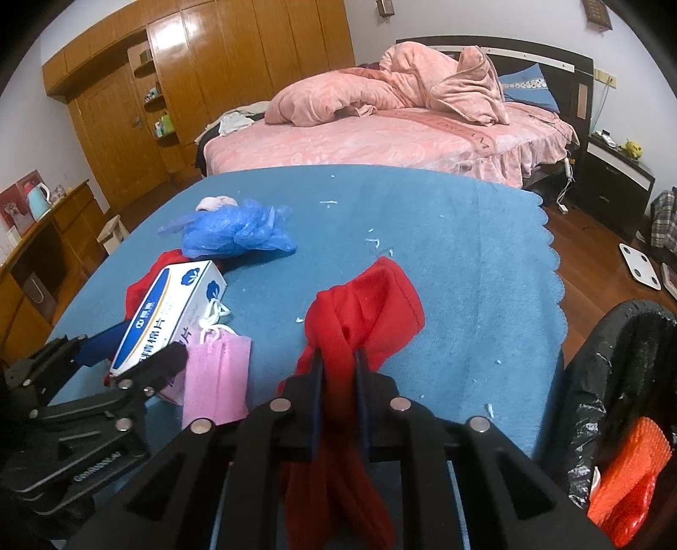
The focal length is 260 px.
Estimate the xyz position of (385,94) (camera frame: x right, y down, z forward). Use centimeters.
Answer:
(19.1, -79.4, 83.3)

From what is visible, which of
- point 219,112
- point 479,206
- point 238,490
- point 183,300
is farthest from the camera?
point 219,112

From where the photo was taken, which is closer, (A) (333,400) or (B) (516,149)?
(A) (333,400)

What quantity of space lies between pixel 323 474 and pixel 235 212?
17.2 centimetres

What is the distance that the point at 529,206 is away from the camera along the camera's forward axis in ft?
0.726

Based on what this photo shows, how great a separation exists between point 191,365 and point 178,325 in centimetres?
2.7

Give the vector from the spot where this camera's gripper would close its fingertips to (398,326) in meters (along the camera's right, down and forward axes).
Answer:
(0.028, -0.018, -0.007)

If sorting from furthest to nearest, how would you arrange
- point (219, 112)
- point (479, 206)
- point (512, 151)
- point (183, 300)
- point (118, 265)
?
1. point (219, 112)
2. point (512, 151)
3. point (118, 265)
4. point (479, 206)
5. point (183, 300)

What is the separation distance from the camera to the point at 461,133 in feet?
2.011

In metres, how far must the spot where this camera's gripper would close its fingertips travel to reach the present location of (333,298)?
0.032

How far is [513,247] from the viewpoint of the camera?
17.9 cm

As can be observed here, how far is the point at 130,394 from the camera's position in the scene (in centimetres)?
8.3

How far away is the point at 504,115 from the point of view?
0.667m

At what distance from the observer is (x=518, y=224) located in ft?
0.658

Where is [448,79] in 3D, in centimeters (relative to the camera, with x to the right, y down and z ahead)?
(38.2, -73.0, 62.6)

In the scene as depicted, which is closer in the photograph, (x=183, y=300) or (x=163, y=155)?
(x=183, y=300)

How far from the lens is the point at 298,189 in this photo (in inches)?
11.87

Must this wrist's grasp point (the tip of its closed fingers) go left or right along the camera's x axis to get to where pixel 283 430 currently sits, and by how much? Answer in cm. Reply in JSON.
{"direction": "left", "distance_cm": 1.7}

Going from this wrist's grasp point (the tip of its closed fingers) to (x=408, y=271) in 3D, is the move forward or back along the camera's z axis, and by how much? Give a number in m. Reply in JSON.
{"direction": "forward", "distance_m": 0.048}

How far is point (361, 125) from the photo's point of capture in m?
0.697

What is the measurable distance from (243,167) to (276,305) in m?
0.526

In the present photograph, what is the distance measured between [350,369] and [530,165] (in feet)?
3.714

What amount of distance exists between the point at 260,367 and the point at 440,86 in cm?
98.5

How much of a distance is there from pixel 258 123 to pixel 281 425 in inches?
59.20

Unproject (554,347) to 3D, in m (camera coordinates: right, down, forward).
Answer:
(0.134, 0.036, 0.117)

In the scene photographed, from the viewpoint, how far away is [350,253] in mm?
200

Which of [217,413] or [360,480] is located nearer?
[360,480]
